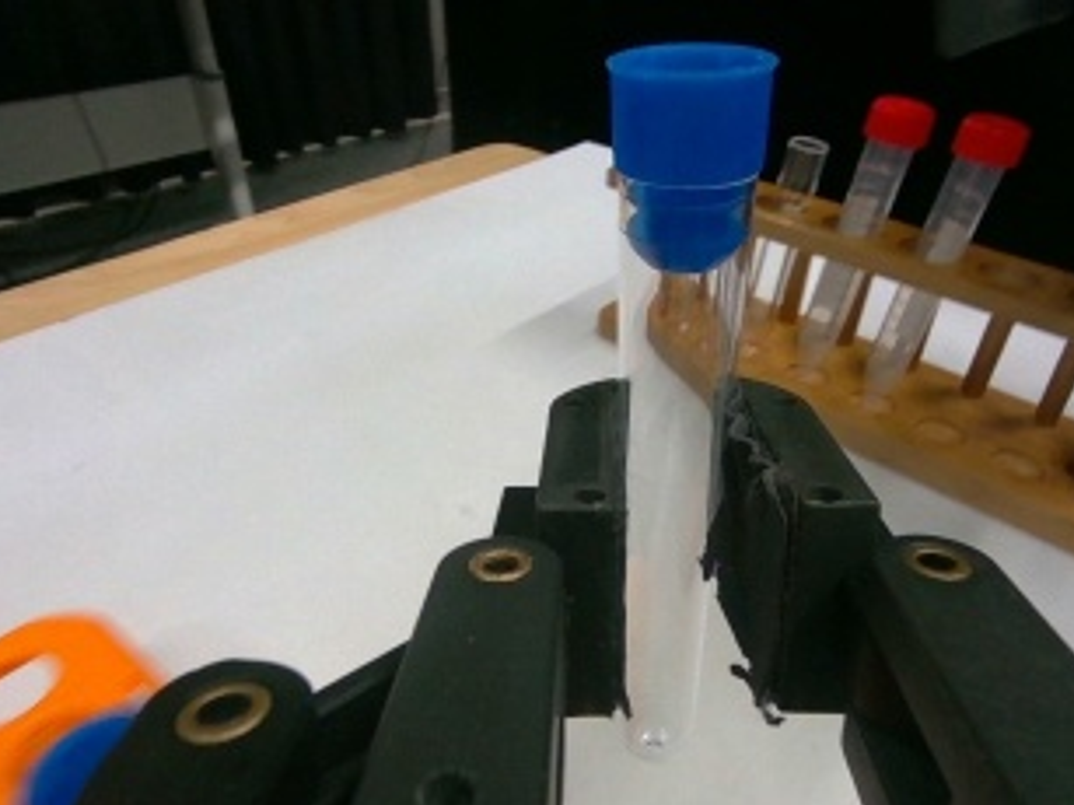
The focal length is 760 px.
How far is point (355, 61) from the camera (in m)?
2.266
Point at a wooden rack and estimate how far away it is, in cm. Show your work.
Location: (1051, 474)
Opposite edges: (944, 492), (1016, 258)
Apparent size = sqrt((1016 - 944)^2 + (492 - 258)^2) = 245 px
Real size: about 9.1 cm
Depth = focal length * real size / apparent size = 760 * 9.1 / 245 = 28.2 cm
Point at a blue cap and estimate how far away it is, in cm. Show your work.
Location: (690, 89)
Opposite edges: (692, 43), (692, 271)
Apparent size = 271 - 43 = 228 px
Real size: about 1.9 cm
Depth = focal length * real size / apparent size = 760 * 1.9 / 228 = 6.3 cm
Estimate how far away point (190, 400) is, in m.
0.322
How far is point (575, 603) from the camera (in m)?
0.079
